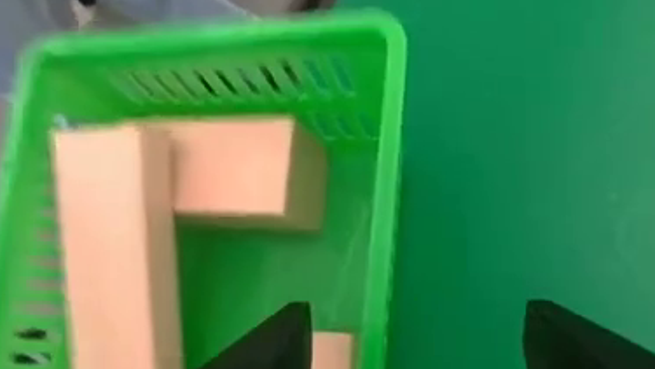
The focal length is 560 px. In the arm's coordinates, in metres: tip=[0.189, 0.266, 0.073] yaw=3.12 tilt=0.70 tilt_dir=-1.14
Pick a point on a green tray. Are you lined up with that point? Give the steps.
Green tray: at (385, 172)
Spot straight below the gripper: (474, 341)
Error right in the image: about -0.012 m
Error up in the image: about 0.039 m
Image right, in the arm's axes = (cos(yaw), sin(yaw)) = (cos(3.12), sin(3.12)) = (-1.000, 0.022)
Image up, in the arm's axes = (-sin(yaw), cos(yaw)) = (-0.022, -1.000)
Move = error right * image right + error up * image up = -0.012 * (-1.000, 0.022) + 0.039 * (-0.022, -1.000) = (0.011, -0.039) m
Target = tip + move = (0.189, 0.266) + (0.011, -0.039) = (0.200, 0.227) m
Distance to move = sqrt(0.011^2 + (-0.039)^2) = 0.041 m
Lined up (within 0.02 m)? 0.041 >= 0.02, so no
